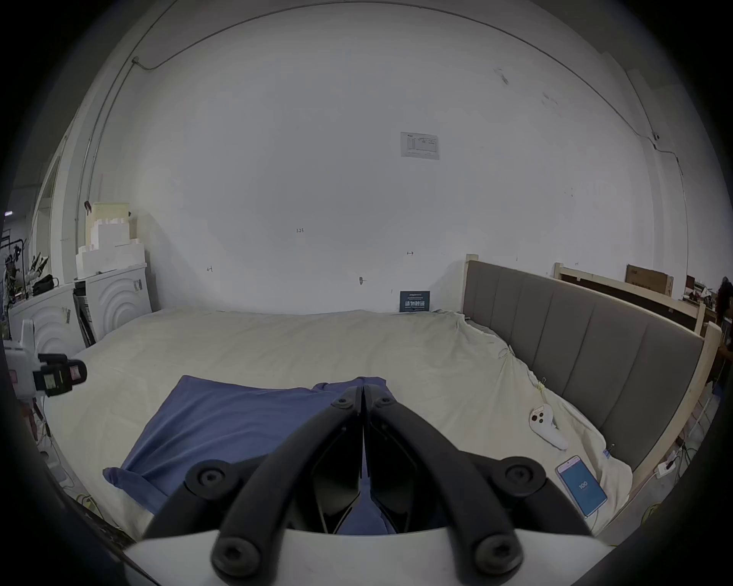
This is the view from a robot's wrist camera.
The spot at (383, 369) has a depth from the camera of 64.1 centimetres.
The estimated depth of the spot at (346, 113) from the camera is 96.9 centimetres.
Measured from the camera, the farther of the spot at (475, 447) and the spot at (497, 401) is the spot at (497, 401).
Measured from the camera, the closer of the spot at (207, 354) and the spot at (535, 214) is the spot at (207, 354).
The spot at (475, 447) and the spot at (535, 214) sit about 147.8 centimetres from each other.
The range from the camera to the spot at (484, 237) is 115.6 centimetres.
